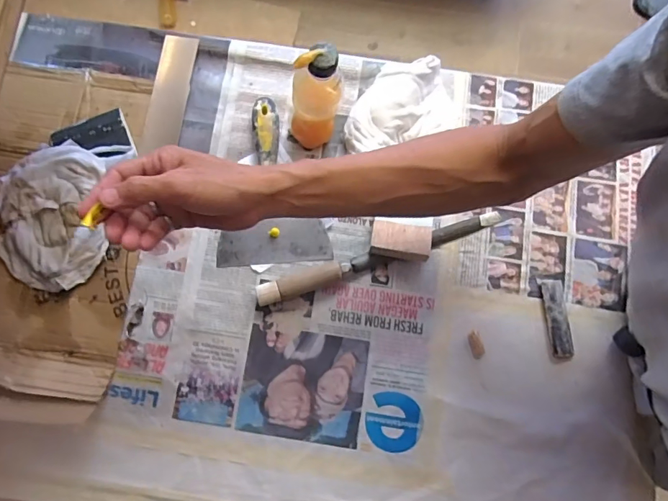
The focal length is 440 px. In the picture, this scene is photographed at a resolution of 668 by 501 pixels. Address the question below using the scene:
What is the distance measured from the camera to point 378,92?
1.847 ft

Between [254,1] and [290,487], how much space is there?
156.9 centimetres

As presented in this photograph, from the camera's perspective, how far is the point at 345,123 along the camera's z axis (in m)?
0.59

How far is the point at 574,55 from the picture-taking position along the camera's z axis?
170.9 centimetres

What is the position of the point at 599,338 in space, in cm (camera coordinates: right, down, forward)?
(32.3, 10.8, 56.3)

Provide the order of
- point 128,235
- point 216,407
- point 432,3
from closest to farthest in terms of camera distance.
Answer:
1. point 128,235
2. point 216,407
3. point 432,3

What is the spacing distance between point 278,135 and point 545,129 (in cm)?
31.1

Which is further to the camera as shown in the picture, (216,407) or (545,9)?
(545,9)

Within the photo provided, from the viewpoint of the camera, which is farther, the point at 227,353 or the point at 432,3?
the point at 432,3

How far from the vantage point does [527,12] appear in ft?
5.51

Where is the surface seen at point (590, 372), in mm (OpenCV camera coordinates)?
(307, 147, 555)

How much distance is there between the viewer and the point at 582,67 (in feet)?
5.67

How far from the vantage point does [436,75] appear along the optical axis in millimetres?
591

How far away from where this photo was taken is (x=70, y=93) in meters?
0.56

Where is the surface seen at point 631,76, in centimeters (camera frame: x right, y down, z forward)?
(18.5, -10.9, 29.0)

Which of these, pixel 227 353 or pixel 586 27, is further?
pixel 586 27

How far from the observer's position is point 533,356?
555 millimetres

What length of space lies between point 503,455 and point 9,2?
2.227 feet

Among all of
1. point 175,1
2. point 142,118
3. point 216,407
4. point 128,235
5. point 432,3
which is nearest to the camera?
point 128,235

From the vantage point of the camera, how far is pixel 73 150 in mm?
517

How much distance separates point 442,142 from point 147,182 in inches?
10.29

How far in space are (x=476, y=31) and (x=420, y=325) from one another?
1.46 meters

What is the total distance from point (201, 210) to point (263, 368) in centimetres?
24.7
